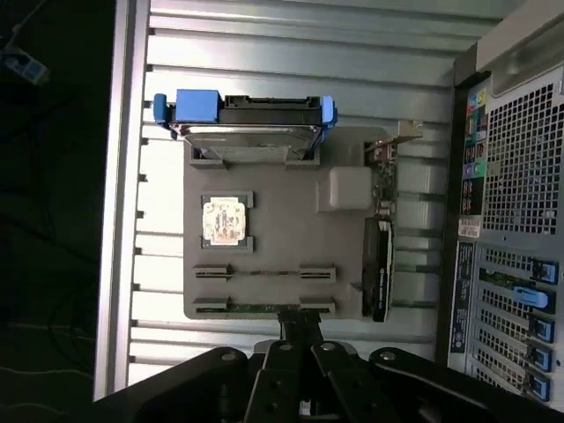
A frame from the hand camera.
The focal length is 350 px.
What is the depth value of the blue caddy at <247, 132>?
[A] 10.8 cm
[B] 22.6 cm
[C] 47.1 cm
B
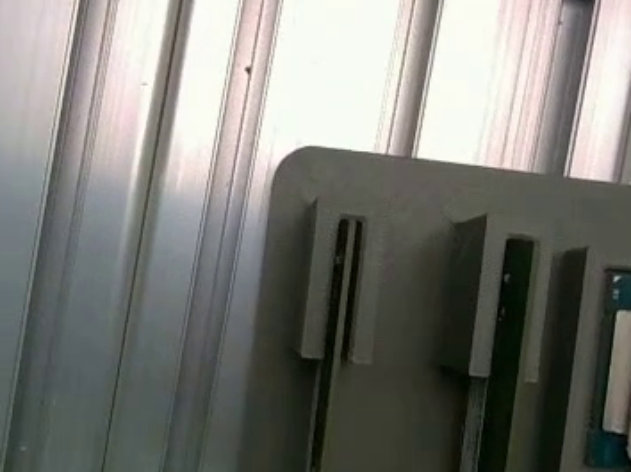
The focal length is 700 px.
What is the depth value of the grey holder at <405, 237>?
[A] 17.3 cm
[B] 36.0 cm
A
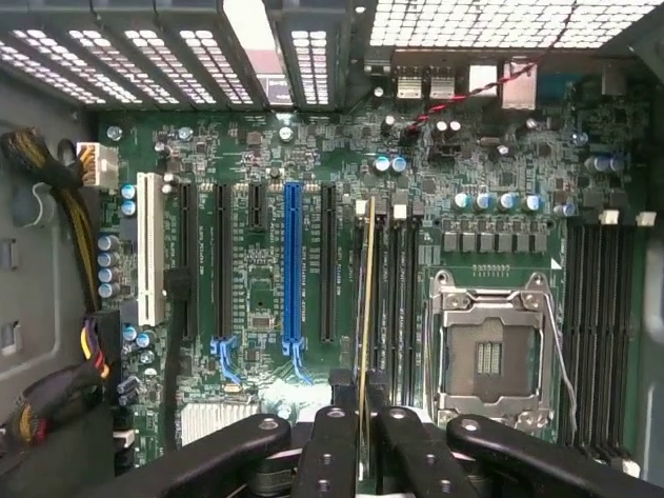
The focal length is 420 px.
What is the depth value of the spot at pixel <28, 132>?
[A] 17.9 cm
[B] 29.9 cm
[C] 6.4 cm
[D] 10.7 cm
A
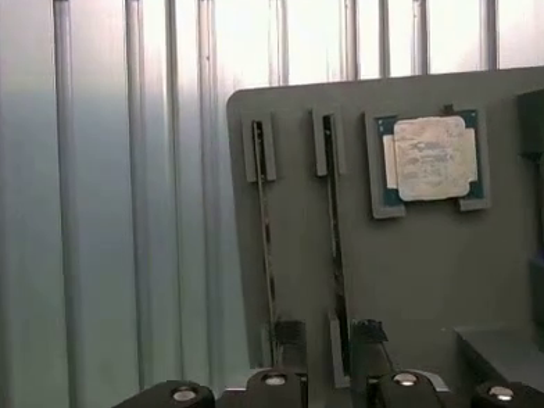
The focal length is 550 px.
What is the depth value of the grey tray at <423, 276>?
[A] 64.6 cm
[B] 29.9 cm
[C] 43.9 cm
B
